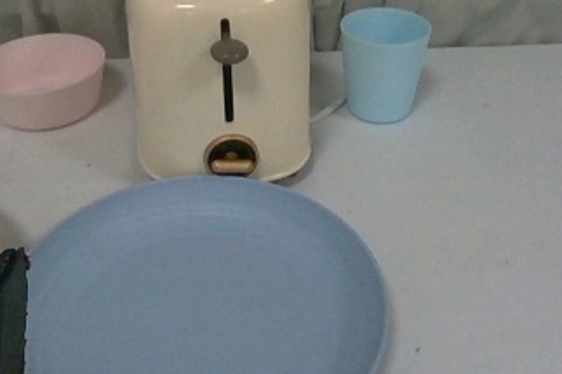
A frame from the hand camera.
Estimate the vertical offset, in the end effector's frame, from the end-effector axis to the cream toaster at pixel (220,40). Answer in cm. Go 12.9 cm down.
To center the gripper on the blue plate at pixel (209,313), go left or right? My answer: left.
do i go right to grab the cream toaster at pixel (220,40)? no
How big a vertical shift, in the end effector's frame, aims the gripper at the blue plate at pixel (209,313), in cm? I'd say 26.1 cm down.
